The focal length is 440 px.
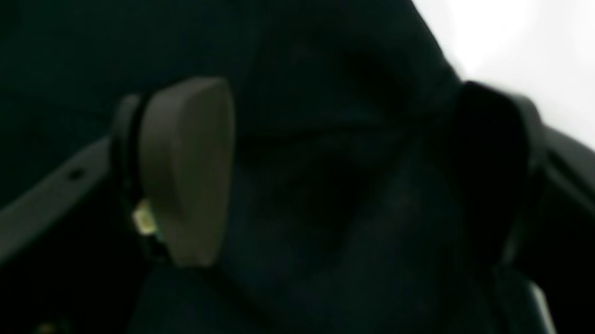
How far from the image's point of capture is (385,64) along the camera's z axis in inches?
4.29

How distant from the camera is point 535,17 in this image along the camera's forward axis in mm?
123

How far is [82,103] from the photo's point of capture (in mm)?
144

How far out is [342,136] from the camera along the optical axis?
114 millimetres

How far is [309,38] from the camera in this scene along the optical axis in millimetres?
116

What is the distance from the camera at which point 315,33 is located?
116 millimetres

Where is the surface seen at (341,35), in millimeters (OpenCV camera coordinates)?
(12, -35, 113)

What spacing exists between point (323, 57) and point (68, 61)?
0.09m

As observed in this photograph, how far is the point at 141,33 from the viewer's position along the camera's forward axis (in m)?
0.14

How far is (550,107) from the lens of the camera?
0.401ft

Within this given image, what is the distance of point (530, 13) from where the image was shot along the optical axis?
12.4 centimetres

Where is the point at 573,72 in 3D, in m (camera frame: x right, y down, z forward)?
(0.081, -0.027, 0.119)

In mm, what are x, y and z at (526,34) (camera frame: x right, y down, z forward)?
(70, -40, 124)
